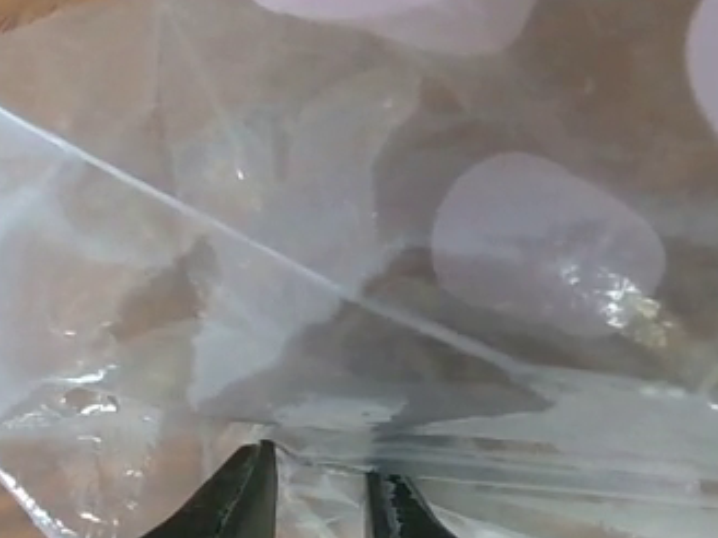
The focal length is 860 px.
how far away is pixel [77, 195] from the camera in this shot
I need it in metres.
Around 0.134 m.
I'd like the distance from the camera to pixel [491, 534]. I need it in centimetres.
Around 14.3 cm.
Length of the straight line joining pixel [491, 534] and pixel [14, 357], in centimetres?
Around 9.3 cm.
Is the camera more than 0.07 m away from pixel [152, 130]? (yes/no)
Yes.
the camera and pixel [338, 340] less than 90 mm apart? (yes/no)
No.
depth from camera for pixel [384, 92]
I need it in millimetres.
Around 105 mm.
